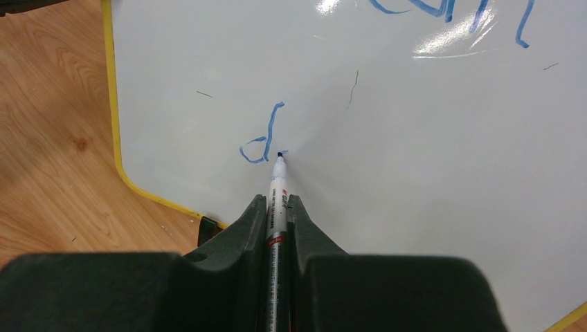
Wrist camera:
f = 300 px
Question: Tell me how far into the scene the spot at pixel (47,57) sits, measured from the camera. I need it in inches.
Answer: Roughly 13.3 inches from the viewpoint.

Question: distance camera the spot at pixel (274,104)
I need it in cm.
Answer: 17.8 centimeters or so.

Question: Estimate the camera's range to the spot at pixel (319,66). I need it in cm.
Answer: It's about 16.0 centimeters away.

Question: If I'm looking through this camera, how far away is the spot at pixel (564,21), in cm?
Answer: Roughly 12.5 centimeters.

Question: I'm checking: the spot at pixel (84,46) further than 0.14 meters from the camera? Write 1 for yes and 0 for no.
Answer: 1

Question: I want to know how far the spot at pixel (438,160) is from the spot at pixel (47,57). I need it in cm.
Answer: My estimate is 41.8 centimeters.

